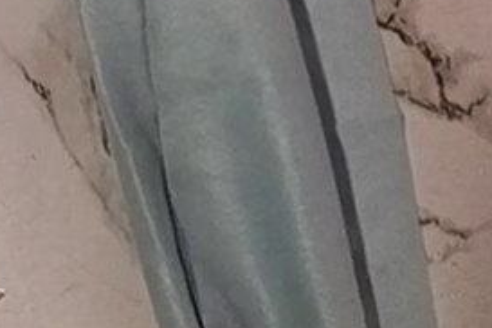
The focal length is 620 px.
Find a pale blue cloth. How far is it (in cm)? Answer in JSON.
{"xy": [253, 118], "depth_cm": 10.7}
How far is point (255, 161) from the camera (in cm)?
10.5
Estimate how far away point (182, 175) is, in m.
0.11
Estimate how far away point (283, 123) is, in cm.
10.6
